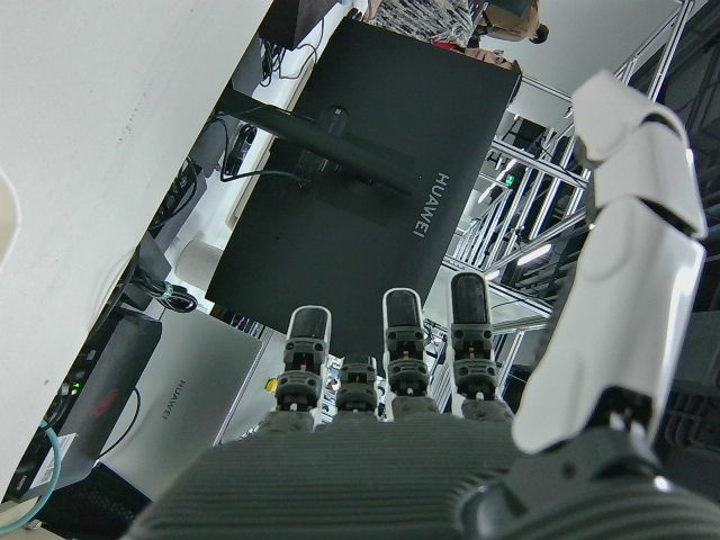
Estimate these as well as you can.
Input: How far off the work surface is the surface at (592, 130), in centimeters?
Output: about 30.0 cm
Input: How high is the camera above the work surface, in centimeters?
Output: about 27.4 cm
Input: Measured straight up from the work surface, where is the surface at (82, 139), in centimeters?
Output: about 0.0 cm
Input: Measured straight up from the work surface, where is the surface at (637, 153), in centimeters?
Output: about 30.6 cm
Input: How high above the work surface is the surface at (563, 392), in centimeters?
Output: about 30.8 cm
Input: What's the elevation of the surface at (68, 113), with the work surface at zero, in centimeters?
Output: about 0.0 cm
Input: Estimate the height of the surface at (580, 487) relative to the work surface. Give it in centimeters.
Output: about 31.2 cm
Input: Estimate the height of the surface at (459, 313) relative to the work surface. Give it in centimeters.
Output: about 30.9 cm
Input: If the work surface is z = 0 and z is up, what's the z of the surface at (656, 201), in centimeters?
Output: about 31.1 cm
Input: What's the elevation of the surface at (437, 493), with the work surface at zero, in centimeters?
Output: about 29.8 cm
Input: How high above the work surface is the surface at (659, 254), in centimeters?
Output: about 31.3 cm
